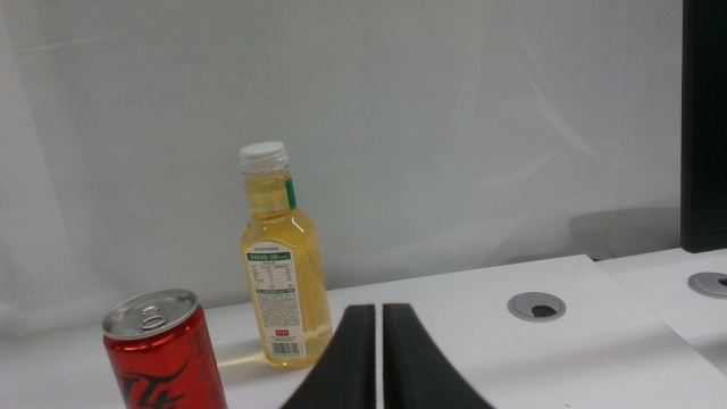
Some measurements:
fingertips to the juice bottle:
32.4 cm
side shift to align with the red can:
left: 12.4 cm
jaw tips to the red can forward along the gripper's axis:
15.8 cm
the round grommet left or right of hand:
right
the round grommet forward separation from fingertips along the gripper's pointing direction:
36.0 cm
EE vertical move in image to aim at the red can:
down
